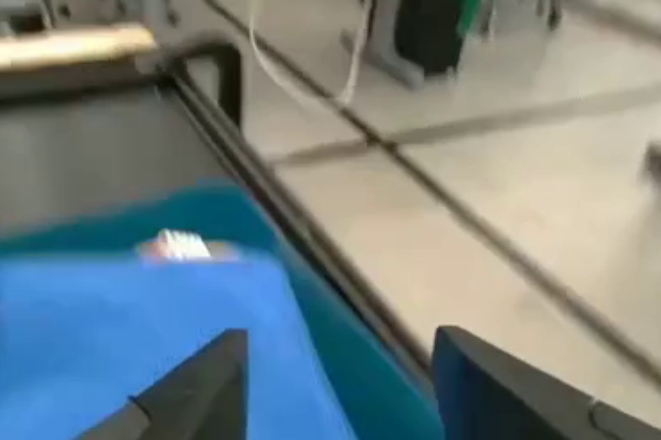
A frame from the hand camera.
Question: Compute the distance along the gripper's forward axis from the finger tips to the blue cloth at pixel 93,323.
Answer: 11.2 centimeters forward.

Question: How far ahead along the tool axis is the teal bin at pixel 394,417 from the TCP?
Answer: 12.5 centimeters ahead.

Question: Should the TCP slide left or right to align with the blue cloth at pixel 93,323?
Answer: Hmm, left.

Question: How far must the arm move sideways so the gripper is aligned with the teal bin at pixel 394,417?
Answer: 3.9 centimeters right, roughly.

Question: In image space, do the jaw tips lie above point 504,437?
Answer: Yes.

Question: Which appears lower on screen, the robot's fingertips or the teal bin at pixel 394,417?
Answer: The teal bin at pixel 394,417 is lower in the picture.

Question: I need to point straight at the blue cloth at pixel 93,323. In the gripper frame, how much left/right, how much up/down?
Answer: Move 8.7 centimeters left and 5.3 centimeters down.

